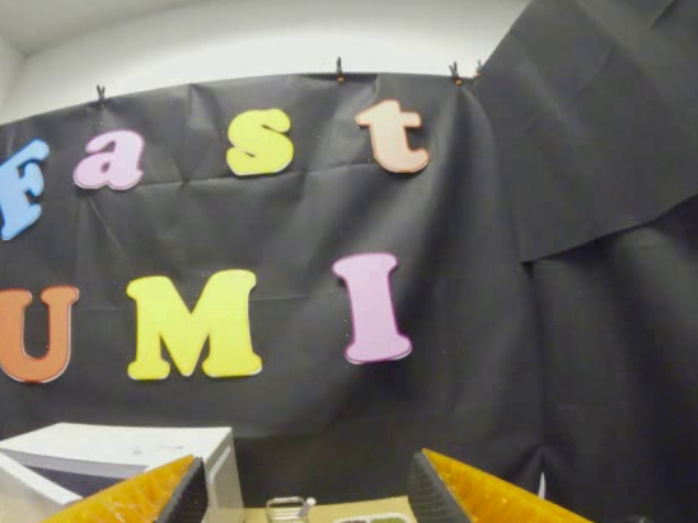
Tell me the distance from the viewpoint to the spot at (x=130, y=304). (in centimetres) Roughly is fine.
95 centimetres.
I want to know how far the spot at (x=313, y=258) is from the camera. (in centimetres) Roughly is fine.
104 centimetres.
Which one is less deep in the scene, the spot at (x=130, y=99) or the spot at (x=574, y=78)?
The spot at (x=574, y=78).
How far is it from the spot at (x=229, y=284) over to the spot at (x=130, y=99) in centimetres? Roughly is fine.
81 centimetres.
From where this photo was taken, how far away is the spot at (x=207, y=389) in centimetres? Roughly is fine.
91 centimetres.
What's the z-distance of the spot at (x=229, y=284) from the camera in centimetres? Roughly is fine.
100 centimetres.
Tell me how far it is between the spot at (x=574, y=78) and the spot at (x=207, y=389). (in centimetres) Roughly is fine.
124 centimetres.
